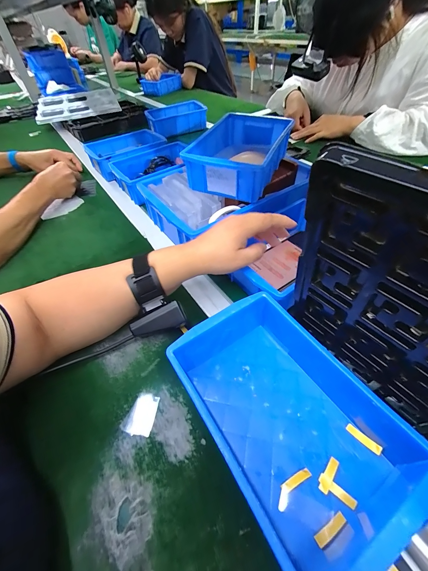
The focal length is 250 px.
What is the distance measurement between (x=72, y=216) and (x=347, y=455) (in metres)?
0.618

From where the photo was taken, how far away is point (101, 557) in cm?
20.9

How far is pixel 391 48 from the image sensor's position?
2.065 ft

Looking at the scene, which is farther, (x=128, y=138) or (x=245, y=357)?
(x=128, y=138)

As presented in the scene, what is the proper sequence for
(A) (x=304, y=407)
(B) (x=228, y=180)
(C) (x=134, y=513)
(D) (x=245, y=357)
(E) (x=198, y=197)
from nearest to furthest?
(C) (x=134, y=513)
(A) (x=304, y=407)
(D) (x=245, y=357)
(B) (x=228, y=180)
(E) (x=198, y=197)

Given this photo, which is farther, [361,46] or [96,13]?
[96,13]

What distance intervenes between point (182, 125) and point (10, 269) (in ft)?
2.430

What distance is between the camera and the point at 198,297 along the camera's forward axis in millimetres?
376

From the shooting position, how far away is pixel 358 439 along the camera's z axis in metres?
0.244

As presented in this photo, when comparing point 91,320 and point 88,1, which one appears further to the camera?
point 88,1

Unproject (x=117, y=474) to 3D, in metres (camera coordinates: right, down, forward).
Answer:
(-0.092, 0.176, 0.241)

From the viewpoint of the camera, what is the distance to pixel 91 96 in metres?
1.127

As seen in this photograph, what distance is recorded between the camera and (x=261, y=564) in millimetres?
205

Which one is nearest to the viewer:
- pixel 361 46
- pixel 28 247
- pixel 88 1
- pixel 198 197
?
pixel 198 197

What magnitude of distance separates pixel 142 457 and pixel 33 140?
135.5cm

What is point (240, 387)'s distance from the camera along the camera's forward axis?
0.282 meters

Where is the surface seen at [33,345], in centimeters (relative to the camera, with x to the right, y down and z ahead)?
(-19.7, 6.3, 26.6)

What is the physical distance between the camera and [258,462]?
0.788 feet

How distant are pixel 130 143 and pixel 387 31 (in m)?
0.720

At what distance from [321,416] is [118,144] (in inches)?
32.21

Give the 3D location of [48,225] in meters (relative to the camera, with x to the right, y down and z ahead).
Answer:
(-0.367, -0.136, 0.523)

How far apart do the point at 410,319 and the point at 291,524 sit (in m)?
0.187

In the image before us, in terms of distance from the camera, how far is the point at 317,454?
0.241 meters
